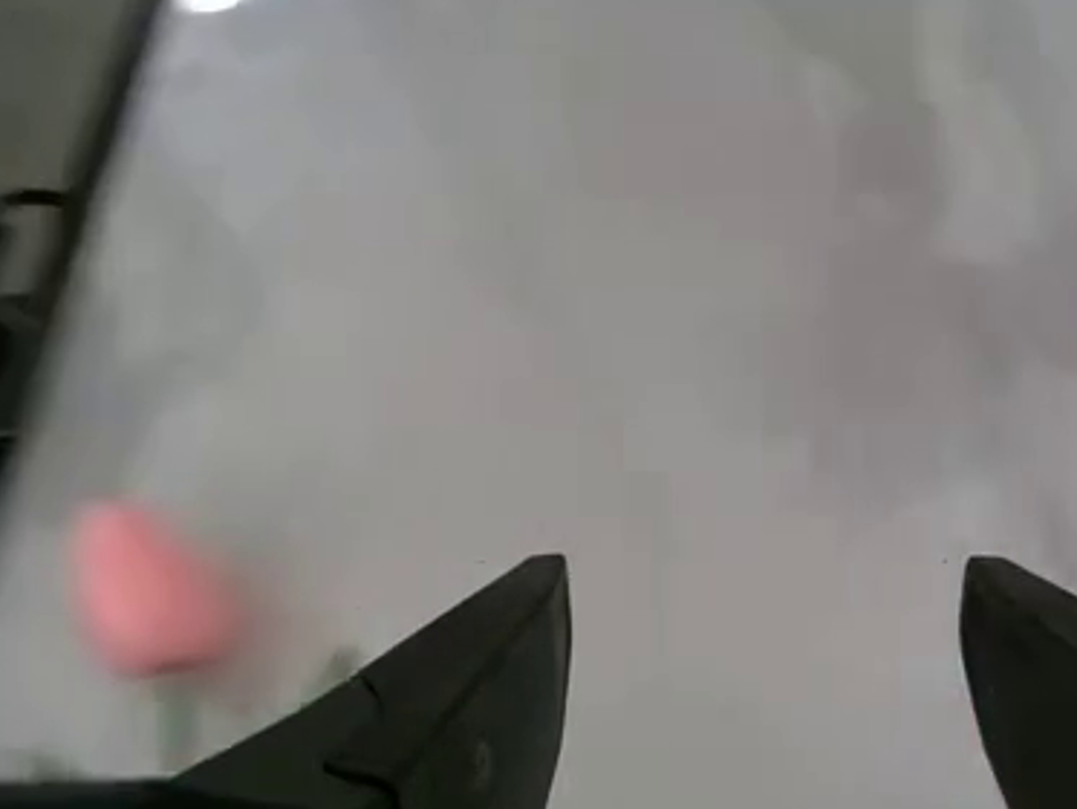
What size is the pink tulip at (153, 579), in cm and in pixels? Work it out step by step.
Physical size: about 4.2 cm
Edges: (144, 509), (167, 672)
Apparent size = sqrt((167 - 144)^2 + (672 - 509)^2) = 165 px
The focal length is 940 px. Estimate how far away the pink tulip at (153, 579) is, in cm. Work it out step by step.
Distance = focal length * physical size / apparent size = 940 * 4.2 / 165 = 23.9 cm
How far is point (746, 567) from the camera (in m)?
0.23
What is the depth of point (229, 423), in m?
0.29
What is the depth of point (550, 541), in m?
0.25
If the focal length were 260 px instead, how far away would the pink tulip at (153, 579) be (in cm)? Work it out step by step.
Distance = focal length * physical size / apparent size = 260 * 4.2 / 165 = 6.6 cm
